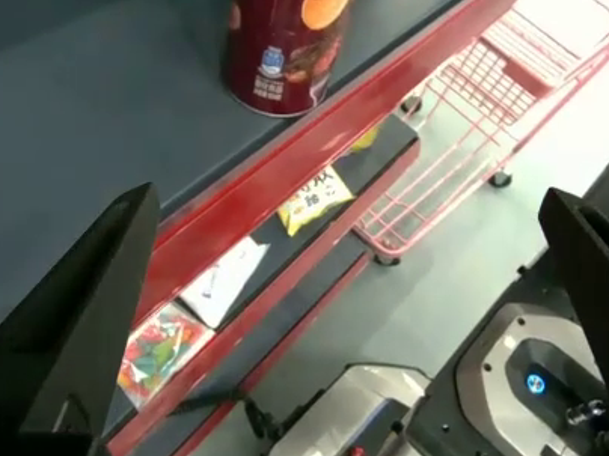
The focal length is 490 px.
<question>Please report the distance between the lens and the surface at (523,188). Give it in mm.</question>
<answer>1652 mm</answer>
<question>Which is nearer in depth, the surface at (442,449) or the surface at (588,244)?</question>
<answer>the surface at (588,244)</answer>
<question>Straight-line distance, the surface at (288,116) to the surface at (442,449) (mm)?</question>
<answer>274 mm</answer>
